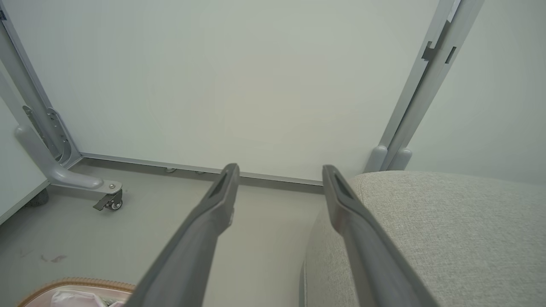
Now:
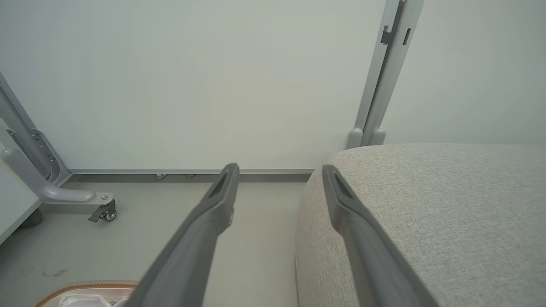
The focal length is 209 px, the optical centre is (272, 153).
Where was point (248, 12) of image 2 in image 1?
[283, 11]
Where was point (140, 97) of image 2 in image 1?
[160, 88]
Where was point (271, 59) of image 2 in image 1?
[300, 64]
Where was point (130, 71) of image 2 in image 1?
[153, 60]
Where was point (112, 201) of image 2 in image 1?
[120, 191]
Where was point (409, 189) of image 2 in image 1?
[452, 232]
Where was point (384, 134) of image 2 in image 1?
[409, 155]
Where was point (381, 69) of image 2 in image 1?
[417, 86]
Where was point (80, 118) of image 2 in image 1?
[97, 103]
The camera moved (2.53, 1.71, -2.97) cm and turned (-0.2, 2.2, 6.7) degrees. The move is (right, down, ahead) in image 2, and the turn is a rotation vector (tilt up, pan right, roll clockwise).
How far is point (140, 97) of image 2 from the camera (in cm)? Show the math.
In image 1: (160, 88)
Lens distortion: small
Without the rotation = (160, 88) rotated by (0.2, -2.2, -6.7) degrees = (142, 100)
Shift in y = 100 - 97 = 3 px, too small to triangulate
Depth ~ 54.6 cm
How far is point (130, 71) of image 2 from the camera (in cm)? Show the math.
In image 1: (153, 60)
Lens distortion: small
Without the rotation = (153, 60) rotated by (0.2, -2.2, -6.7) degrees = (132, 72)
Shift in x = 132 - 130 = 2 px, too small to triangulate
Depth ~ 50.7 cm
